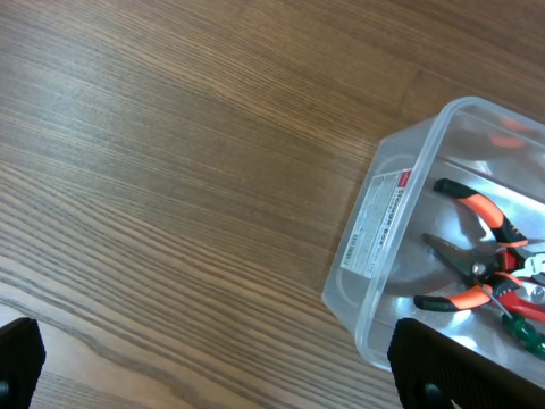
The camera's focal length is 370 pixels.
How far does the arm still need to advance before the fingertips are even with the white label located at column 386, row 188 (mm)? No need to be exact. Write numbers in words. One hundred seventy-six millimetres.
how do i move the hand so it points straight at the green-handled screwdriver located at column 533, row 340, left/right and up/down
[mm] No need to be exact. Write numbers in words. Right by two hundred eighty-one millimetres, down by one hundred seventy-nine millimetres.
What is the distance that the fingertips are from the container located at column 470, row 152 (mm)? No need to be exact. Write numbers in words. Three hundred forty-five millimetres.
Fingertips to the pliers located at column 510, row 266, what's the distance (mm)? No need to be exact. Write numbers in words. Three hundred forty millimetres.
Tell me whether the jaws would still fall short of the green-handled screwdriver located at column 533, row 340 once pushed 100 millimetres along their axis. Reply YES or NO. YES.
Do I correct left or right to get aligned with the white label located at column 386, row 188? Right.
